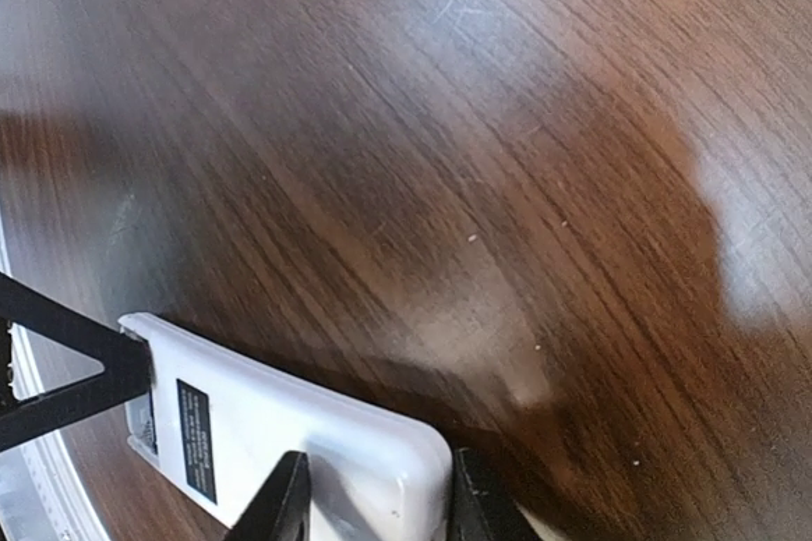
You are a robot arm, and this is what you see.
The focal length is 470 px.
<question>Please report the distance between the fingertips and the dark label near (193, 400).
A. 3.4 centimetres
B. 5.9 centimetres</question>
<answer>B. 5.9 centimetres</answer>
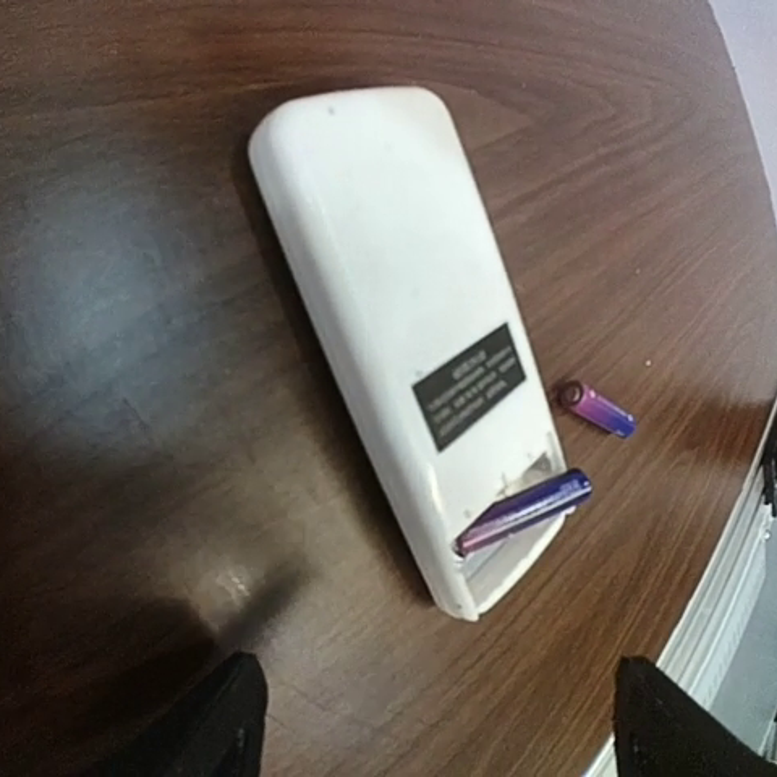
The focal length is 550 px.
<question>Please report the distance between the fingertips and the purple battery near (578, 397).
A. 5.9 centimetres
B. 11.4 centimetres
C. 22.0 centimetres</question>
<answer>B. 11.4 centimetres</answer>
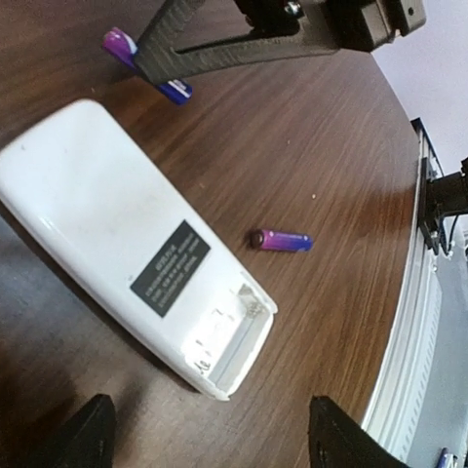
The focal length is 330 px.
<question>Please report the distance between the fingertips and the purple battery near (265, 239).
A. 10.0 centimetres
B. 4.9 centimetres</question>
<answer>A. 10.0 centimetres</answer>
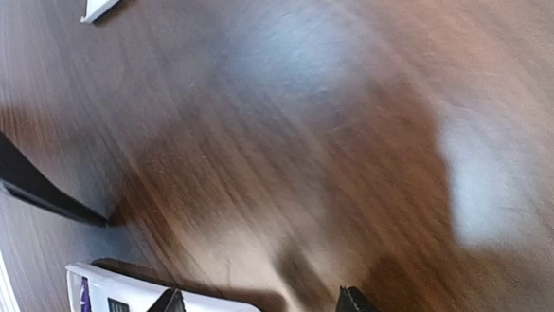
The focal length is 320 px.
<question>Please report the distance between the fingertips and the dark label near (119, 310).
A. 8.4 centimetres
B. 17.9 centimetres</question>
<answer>A. 8.4 centimetres</answer>
